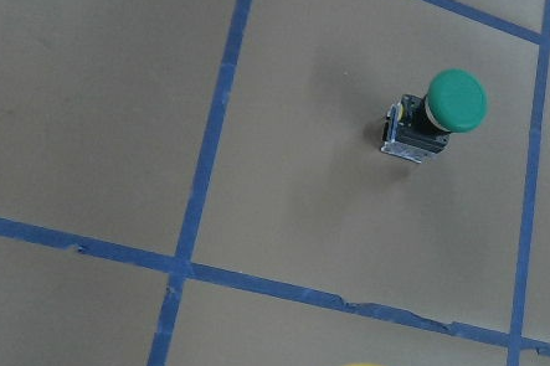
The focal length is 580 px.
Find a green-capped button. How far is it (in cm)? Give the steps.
Pixel: (455, 97)
Opposite edges: (457, 70), (457, 132)
Size in pixels = 132 − 70 = 62 px
Physical size ≈ 3.7 cm
Depth = focal length × physical size ÷ size in pixels = 580 × 3.7 ÷ 62 = 34.6 cm
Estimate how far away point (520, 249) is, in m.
0.424
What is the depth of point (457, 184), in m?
0.416
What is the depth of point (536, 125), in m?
0.444
